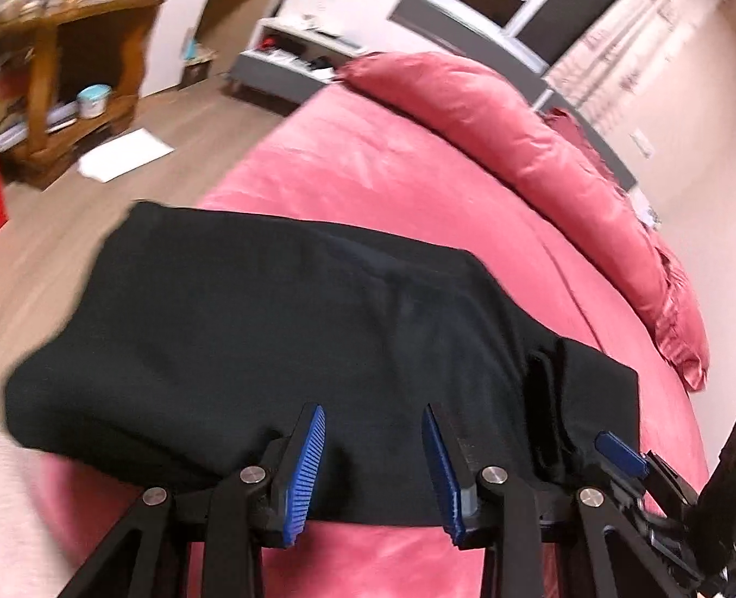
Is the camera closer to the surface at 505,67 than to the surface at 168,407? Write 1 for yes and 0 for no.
0
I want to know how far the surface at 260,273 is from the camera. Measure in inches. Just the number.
8.1
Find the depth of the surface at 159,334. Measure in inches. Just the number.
6.0
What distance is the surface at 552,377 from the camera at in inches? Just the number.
11.0
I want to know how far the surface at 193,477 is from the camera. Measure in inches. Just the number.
4.9
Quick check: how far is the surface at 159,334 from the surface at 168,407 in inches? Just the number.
1.7
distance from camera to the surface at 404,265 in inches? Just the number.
11.0
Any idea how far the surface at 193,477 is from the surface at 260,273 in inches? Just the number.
5.1
